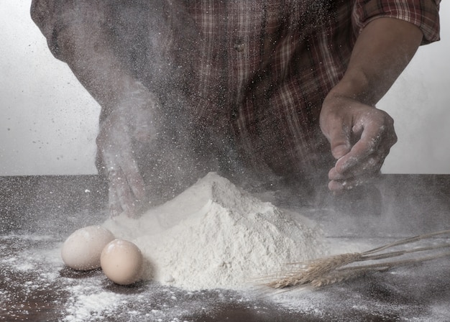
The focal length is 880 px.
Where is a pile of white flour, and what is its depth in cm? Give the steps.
Pixel: (218, 237)
Endpoints: (103, 224), (323, 241)
Span in the image = √((323 - 103)² + (241 - 224)²) = 221 px
Physical span ≈ 23.4 cm
Depth = focal length · physical span / span in the image = 880 · 23.4 / 221 = 93.2 cm
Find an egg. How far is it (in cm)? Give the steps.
Pixel: (85, 247)
Endpoints: (65, 264), (107, 229)
Span in the image = √((107 - 65)² + (264 - 229)²) = 55 px
Physical span ≈ 5.6 cm
Depth = focal length · physical span / span in the image = 880 · 5.6 / 55 = 89.6 cm
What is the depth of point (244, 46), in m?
1.163
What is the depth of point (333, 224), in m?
1.077
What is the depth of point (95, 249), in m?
0.919
